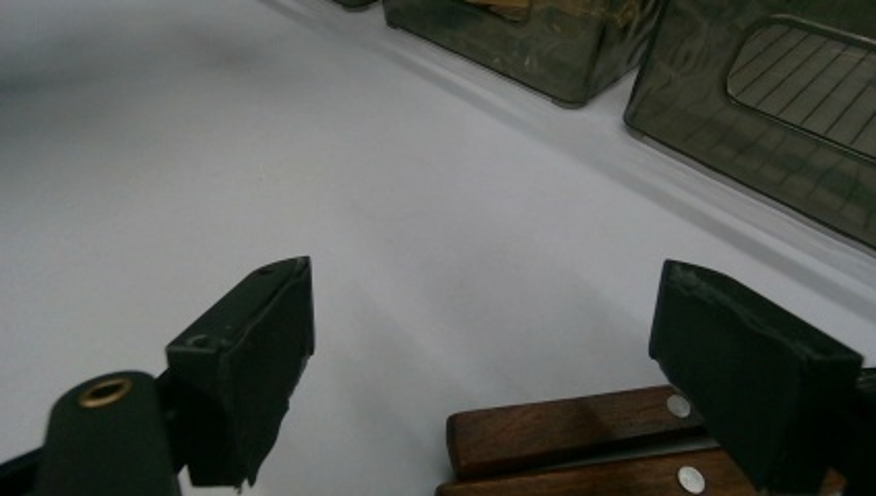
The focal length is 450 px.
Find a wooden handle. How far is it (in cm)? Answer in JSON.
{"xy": [507, 439], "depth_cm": 11.4}
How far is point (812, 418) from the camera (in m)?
0.06
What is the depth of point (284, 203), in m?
0.19
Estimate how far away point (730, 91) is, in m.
0.17
